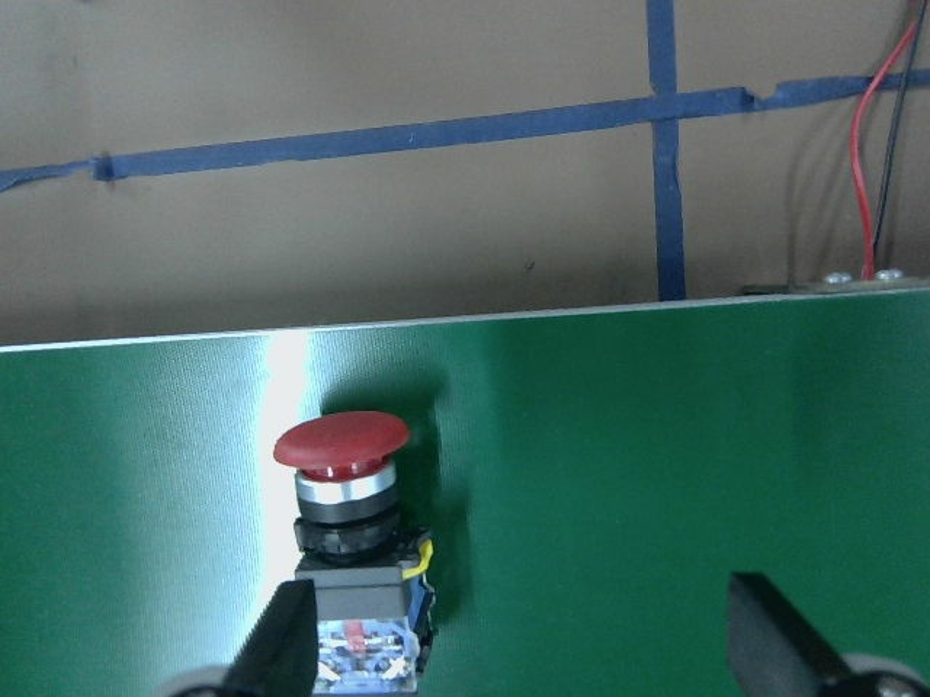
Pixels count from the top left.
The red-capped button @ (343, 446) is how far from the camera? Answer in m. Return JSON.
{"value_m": 0.192}
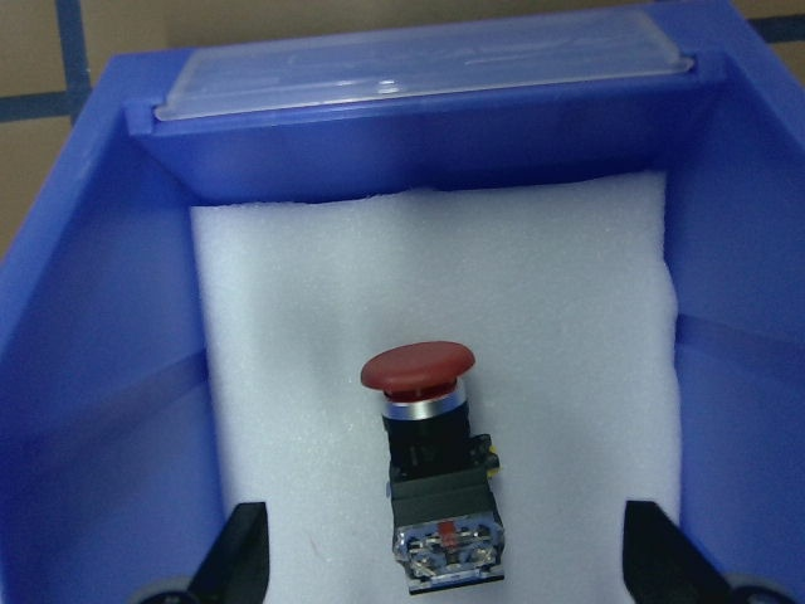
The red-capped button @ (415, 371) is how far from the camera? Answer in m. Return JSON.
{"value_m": 0.182}
